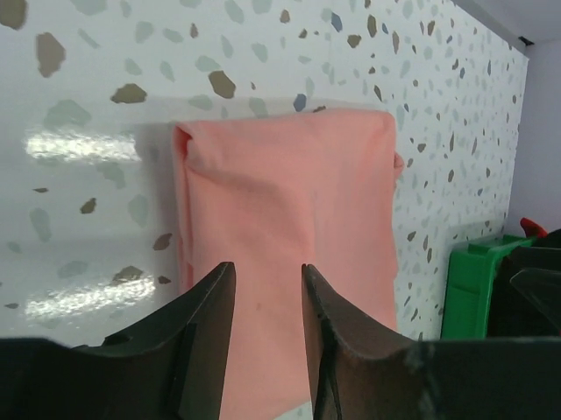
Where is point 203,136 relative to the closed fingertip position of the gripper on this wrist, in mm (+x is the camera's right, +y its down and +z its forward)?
(-35, -65, 30)

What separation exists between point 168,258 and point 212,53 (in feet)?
0.449

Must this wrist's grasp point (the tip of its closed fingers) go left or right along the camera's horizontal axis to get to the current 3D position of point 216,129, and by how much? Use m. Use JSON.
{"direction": "left", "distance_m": 0.030}

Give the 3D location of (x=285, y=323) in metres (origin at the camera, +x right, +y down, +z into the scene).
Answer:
(-0.001, 0.078, 0.240)

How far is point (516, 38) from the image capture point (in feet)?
1.784

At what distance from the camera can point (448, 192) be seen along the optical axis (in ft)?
1.526

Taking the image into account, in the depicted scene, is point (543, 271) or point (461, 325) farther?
point (461, 325)

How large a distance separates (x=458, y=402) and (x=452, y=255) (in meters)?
0.516

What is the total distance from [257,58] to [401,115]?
19.1cm

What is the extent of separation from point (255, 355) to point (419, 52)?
0.354 m

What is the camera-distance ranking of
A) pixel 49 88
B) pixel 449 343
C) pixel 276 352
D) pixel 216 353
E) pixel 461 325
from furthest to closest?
pixel 461 325 → pixel 276 352 → pixel 49 88 → pixel 216 353 → pixel 449 343

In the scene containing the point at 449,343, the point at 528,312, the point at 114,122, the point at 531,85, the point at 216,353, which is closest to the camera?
the point at 449,343

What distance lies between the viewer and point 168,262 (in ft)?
0.730

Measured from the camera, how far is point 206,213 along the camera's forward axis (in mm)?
193

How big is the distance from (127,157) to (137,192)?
0.81 inches

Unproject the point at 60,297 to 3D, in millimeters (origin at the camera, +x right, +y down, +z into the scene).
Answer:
(-123, 46, 185)

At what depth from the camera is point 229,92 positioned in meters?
0.233

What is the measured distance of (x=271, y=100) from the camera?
0.257m

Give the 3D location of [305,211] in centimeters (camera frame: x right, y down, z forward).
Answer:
(1.2, -0.1, 22.1)

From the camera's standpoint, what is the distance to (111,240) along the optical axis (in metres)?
0.198

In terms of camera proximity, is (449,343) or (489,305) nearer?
(449,343)

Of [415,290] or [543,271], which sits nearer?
[543,271]

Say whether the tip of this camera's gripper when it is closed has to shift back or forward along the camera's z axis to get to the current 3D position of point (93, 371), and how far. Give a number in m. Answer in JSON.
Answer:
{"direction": "back", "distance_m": 0.106}

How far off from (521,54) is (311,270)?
2.153ft

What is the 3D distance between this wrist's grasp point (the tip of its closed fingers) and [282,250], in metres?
0.073

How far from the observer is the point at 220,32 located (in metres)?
0.223

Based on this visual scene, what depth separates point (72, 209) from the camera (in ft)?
0.600
